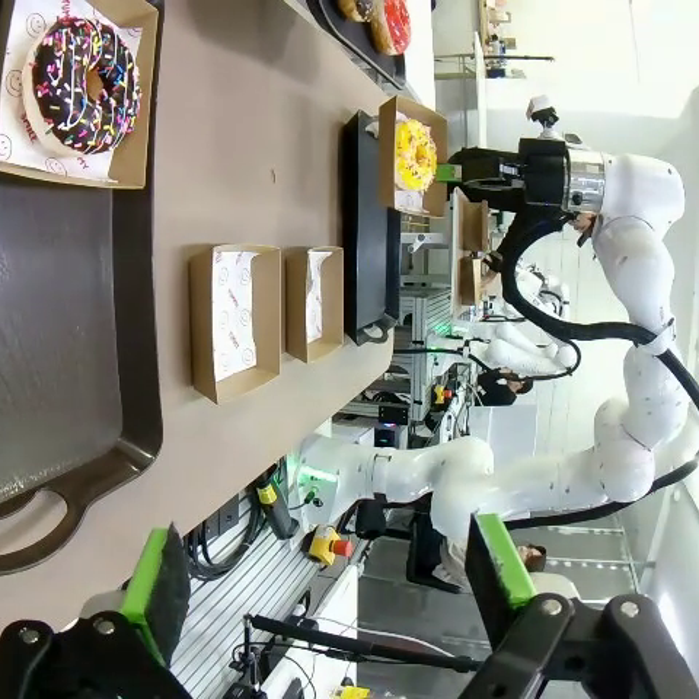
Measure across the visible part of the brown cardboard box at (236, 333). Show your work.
True size: about 15.6 cm
Edge pixels: (234, 245), (238, 394)
Apparent size = sqrt((238 - 234)^2 + (394 - 245)^2) = 149 px
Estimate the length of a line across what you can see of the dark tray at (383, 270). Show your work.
True size: about 41.6 cm
Edge pixels: (367, 115), (374, 341)
Apparent size = sqrt((374 - 367)^2 + (341 - 115)^2) = 226 px
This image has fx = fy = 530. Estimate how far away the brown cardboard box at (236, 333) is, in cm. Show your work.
Distance = focal length * true size / apparent size = 530 * 15.6 / 149 = 55.5 cm
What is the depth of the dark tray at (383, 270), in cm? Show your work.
Distance = focal length * true size / apparent size = 530 * 41.6 / 226 = 97.6 cm
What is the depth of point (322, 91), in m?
0.732
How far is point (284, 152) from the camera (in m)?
0.633
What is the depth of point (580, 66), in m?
3.547
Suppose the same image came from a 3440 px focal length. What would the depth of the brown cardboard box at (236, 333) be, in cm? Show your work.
Distance = focal length * true size / apparent size = 3440 * 15.6 / 149 = 360.2 cm
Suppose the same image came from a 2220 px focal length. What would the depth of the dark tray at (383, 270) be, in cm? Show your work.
Distance = focal length * true size / apparent size = 2220 * 41.6 / 226 = 408.6 cm
